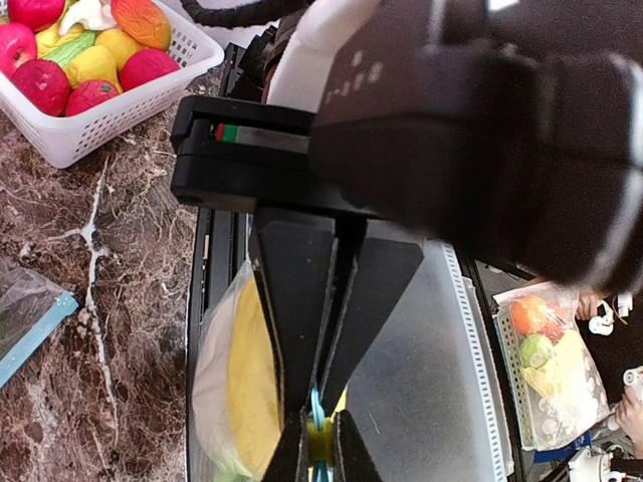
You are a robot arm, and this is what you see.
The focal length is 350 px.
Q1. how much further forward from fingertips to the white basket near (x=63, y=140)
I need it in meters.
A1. approx. 0.188 meters

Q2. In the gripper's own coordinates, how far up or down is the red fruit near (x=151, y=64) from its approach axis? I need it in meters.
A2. up by 0.140 meters

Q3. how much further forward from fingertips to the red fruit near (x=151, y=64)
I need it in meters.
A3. approx. 0.326 meters

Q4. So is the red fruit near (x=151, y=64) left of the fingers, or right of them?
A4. left

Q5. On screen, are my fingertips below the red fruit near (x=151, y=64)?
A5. yes

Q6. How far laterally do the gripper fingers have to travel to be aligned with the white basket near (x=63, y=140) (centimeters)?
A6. left by 22.0 centimeters

